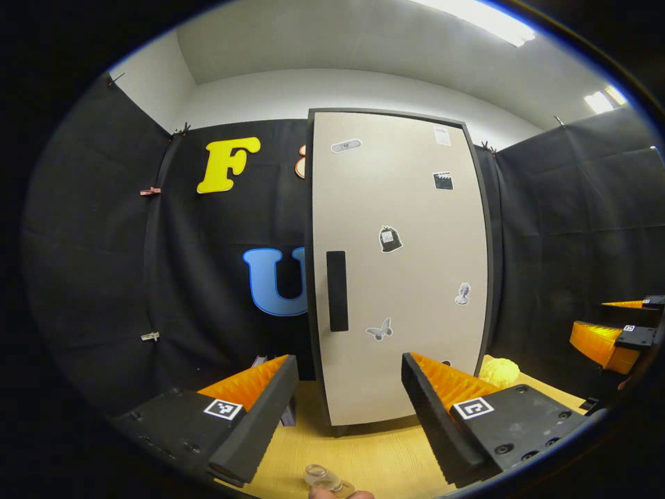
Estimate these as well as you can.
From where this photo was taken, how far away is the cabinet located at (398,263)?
About 391mm.
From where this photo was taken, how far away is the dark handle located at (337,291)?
About 386mm.
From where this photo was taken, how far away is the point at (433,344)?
About 380mm.
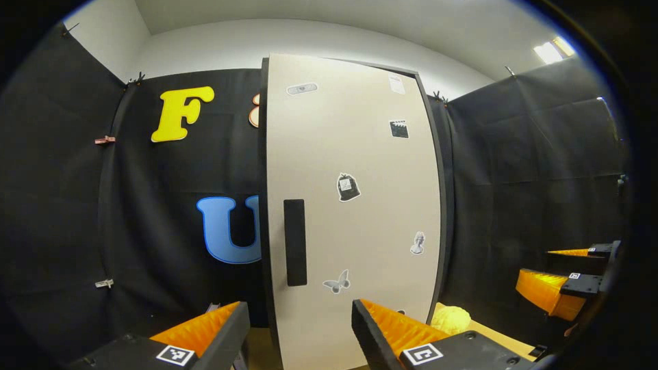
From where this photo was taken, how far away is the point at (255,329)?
About 696mm.
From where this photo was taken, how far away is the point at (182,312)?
About 643mm.
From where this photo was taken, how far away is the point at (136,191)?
About 649mm.
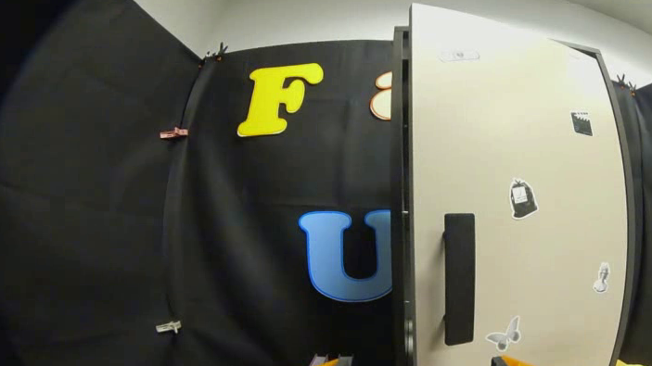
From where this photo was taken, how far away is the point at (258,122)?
About 981mm.
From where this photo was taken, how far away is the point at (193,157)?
About 992mm.
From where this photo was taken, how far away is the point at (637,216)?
About 594mm.
